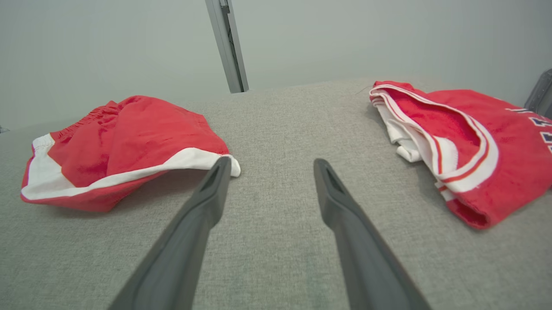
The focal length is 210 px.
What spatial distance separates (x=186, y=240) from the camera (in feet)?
0.213

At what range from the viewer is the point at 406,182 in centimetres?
18.6

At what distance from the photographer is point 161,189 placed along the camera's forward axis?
0.685 feet

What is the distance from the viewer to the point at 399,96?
250 mm

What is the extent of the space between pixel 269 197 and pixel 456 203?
0.147 meters

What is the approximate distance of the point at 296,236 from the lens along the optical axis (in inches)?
6.30

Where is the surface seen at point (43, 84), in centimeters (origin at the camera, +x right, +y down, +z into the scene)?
(-78.0, -22.8, 67.6)

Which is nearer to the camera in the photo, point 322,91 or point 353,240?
point 353,240

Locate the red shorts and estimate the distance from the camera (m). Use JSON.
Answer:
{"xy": [129, 133], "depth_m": 0.215}

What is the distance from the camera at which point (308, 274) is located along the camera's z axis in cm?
14.1

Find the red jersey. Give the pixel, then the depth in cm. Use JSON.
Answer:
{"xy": [474, 142], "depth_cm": 18.6}

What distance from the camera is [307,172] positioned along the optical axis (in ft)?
0.679

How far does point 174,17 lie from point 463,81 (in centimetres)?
90.7

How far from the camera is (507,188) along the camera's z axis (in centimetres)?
15.6

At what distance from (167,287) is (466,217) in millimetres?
195

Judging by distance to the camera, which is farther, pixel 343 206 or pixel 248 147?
pixel 248 147

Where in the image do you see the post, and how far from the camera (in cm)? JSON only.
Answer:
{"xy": [227, 42], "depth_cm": 62.2}

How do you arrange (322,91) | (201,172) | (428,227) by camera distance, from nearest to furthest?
(428,227)
(201,172)
(322,91)

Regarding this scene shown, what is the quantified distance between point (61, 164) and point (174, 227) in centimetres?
23.4

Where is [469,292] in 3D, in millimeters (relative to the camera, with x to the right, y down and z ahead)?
(119, 86, 122)
